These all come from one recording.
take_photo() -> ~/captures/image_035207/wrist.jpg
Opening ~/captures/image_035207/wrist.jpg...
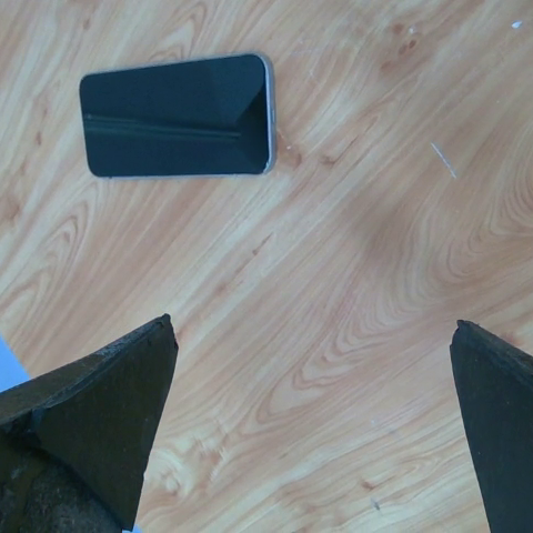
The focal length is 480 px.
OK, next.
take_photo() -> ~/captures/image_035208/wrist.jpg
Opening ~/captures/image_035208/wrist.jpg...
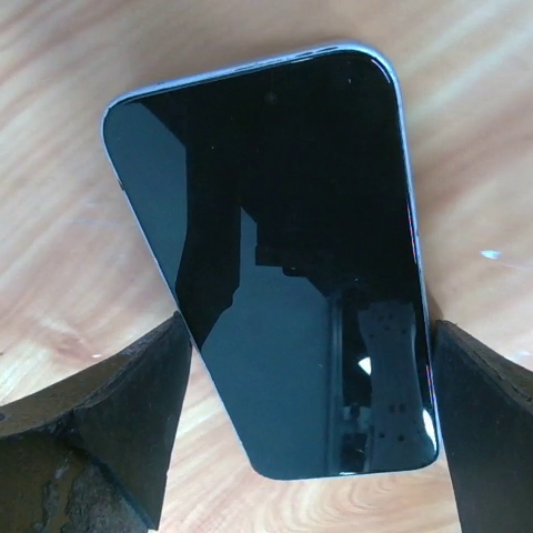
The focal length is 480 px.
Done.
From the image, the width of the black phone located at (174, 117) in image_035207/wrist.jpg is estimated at 7 cm.
